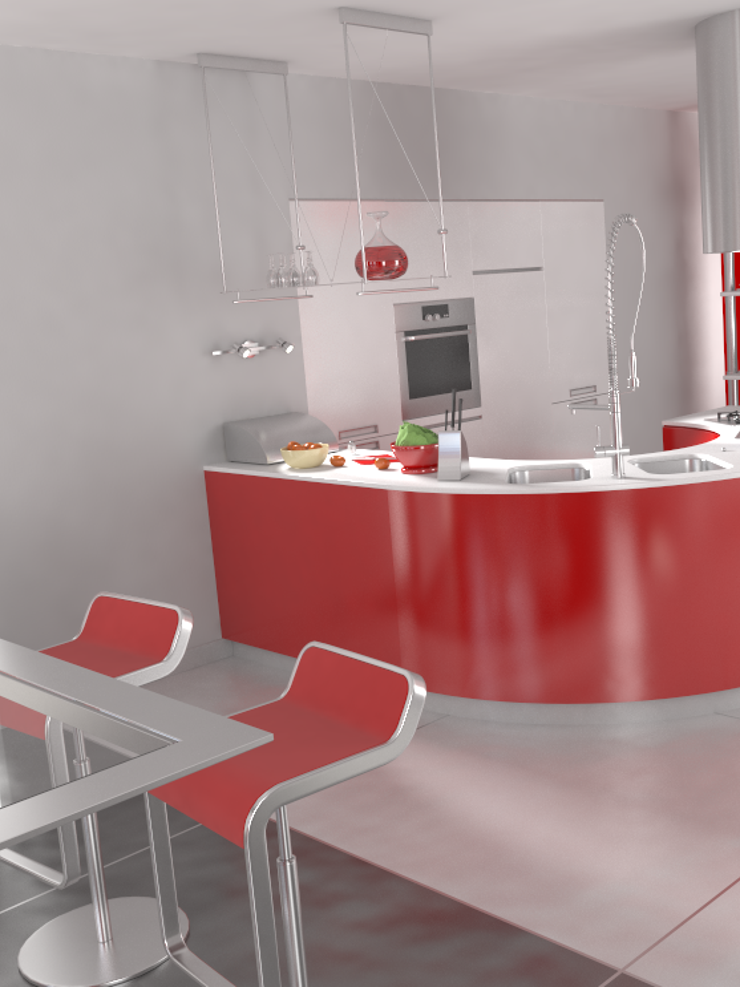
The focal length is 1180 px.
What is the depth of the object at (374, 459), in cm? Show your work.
Edge pixels: (355, 461), (396, 458)
Actual span ≈ 17.4 cm
Apparent span = √((396 - 355)² + (461 - 458)²) = 41 px
Depth = focal length × actual span / apparent span = 1180 × 17.4 / 41 = 500.8 cm
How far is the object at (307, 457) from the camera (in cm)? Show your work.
Edge pixels: (283, 459), (329, 450)
Actual span ≈ 19.7 cm
Apparent span = √((329 - 283)² + (459 - 450)²) = 47 px
Depth = focal length × actual span / apparent span = 1180 × 19.7 / 47 = 494.6 cm
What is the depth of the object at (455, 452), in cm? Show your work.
Edge pixels: (453, 431), (453, 481)
Actual span ≈ 18.6 cm
Apparent span = 481 - 431 = 50 px
Depth = focal length × actual span / apparent span = 1180 × 18.6 / 50 = 439.0 cm
